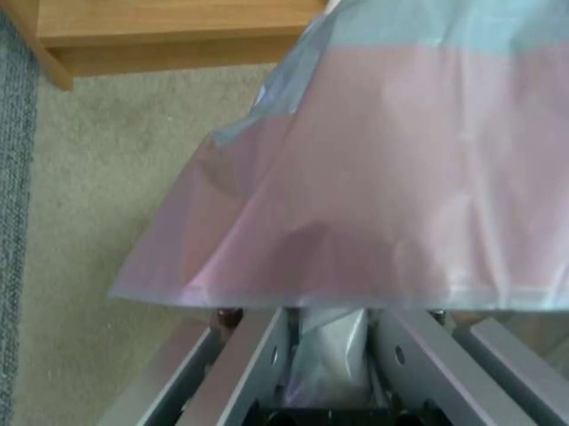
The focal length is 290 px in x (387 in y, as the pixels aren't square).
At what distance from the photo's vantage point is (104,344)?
329 mm

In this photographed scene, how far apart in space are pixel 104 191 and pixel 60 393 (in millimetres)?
176

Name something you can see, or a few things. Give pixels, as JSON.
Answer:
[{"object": "bag", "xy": [380, 177]}]

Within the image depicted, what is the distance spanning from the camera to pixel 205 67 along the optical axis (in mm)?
421

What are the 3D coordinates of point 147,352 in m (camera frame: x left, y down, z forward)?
(0.157, 0.122, 0.334)

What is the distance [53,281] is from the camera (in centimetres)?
33.5

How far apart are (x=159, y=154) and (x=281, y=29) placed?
0.204 m

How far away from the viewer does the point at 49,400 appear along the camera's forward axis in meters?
0.310

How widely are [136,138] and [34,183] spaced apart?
124mm

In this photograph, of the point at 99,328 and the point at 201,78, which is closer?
the point at 99,328

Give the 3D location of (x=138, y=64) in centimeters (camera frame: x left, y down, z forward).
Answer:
(19.9, -15.1, 39.6)

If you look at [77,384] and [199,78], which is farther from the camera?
[199,78]

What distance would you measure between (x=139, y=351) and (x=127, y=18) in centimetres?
29.9

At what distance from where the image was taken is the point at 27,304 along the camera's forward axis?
326 millimetres

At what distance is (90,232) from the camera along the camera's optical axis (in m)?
0.353

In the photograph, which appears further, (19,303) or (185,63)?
(185,63)

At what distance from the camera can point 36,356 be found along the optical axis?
31.7cm

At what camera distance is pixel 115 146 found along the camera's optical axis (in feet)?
1.249
